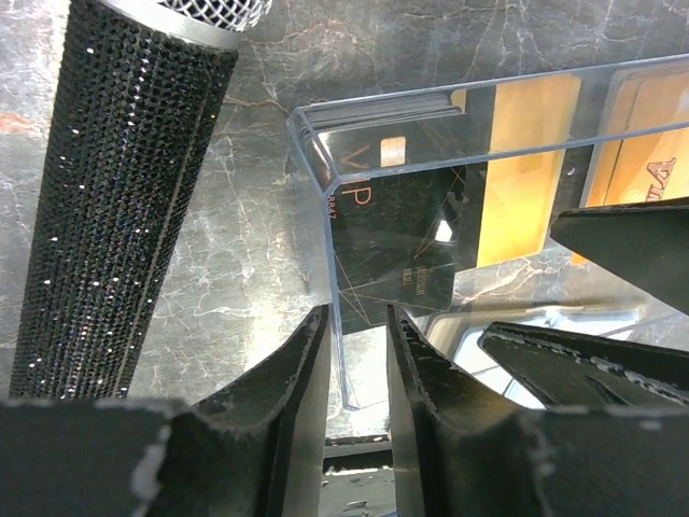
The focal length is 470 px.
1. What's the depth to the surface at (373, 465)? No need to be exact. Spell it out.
Thirty-one centimetres.
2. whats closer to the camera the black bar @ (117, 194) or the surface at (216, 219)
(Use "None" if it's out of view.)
The black bar @ (117, 194).
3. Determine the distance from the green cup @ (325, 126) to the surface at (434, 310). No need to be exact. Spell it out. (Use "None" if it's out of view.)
None
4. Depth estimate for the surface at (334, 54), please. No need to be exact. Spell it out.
Sixteen centimetres.
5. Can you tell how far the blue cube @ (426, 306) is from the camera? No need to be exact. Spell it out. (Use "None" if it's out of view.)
None
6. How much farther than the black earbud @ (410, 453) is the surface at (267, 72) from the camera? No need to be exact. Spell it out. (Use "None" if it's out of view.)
None
